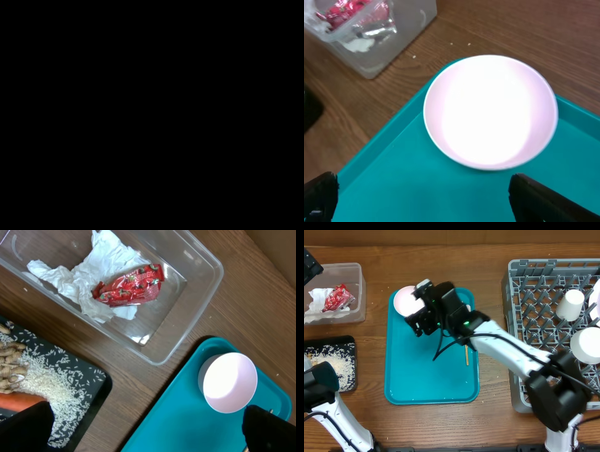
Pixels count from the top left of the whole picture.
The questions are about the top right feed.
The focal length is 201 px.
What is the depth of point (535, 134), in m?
0.180
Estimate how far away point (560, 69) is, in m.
0.241
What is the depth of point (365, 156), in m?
0.238
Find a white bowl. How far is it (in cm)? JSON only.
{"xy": [489, 111], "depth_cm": 22.0}
